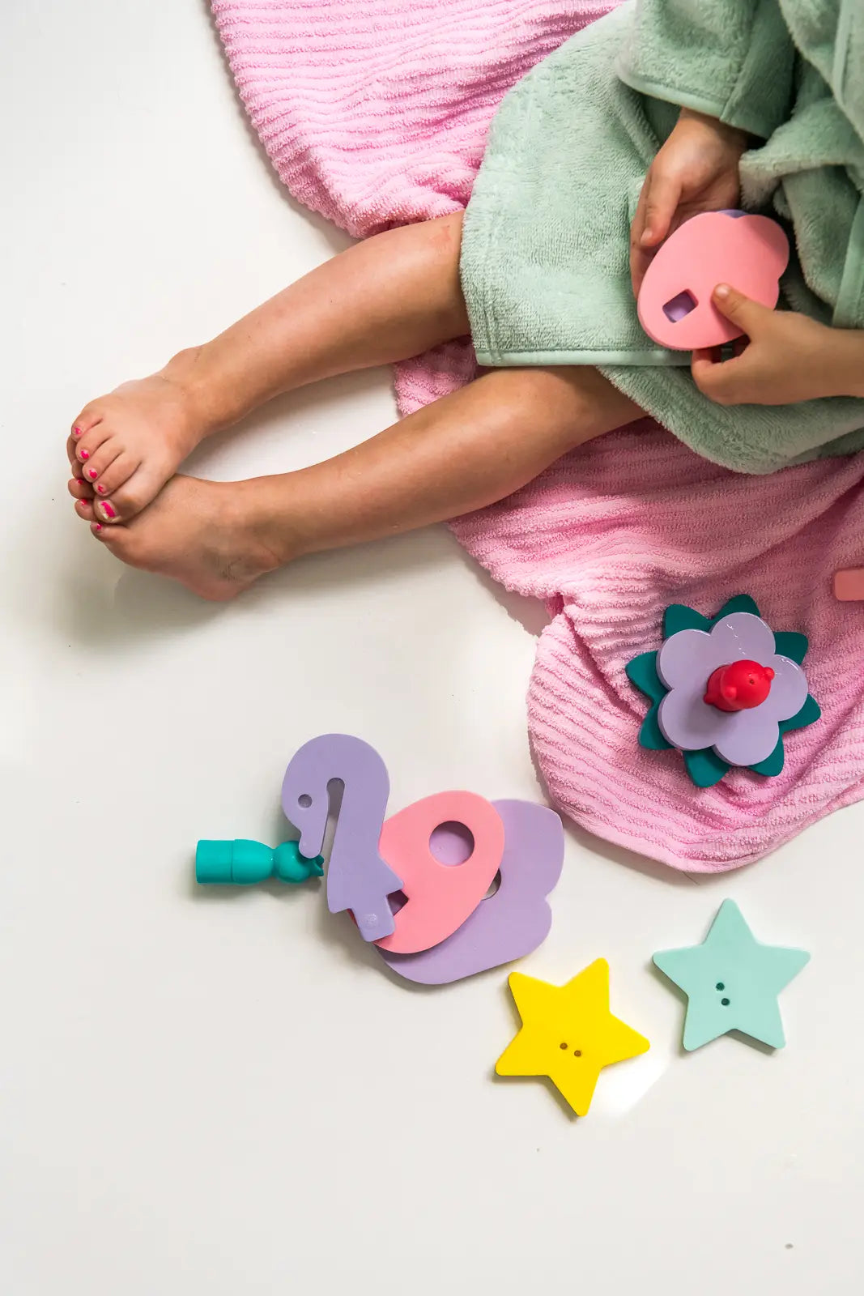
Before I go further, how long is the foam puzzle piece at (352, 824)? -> 13.9 cm
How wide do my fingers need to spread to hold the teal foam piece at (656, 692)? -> 11.5 cm
